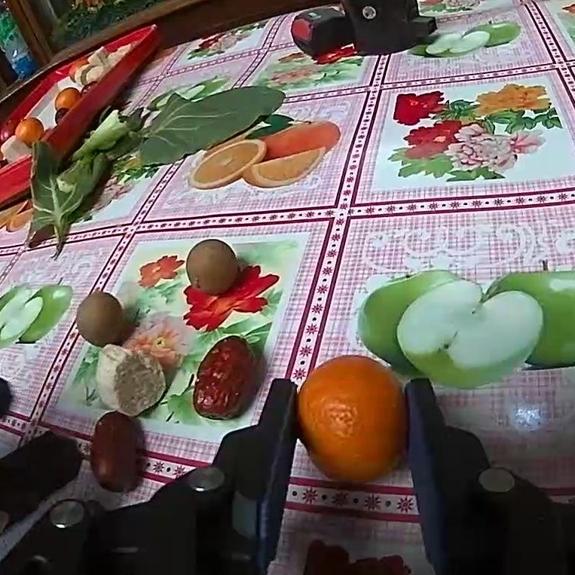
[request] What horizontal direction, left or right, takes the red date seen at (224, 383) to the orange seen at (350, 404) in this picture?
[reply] right
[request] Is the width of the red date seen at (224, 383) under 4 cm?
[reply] yes
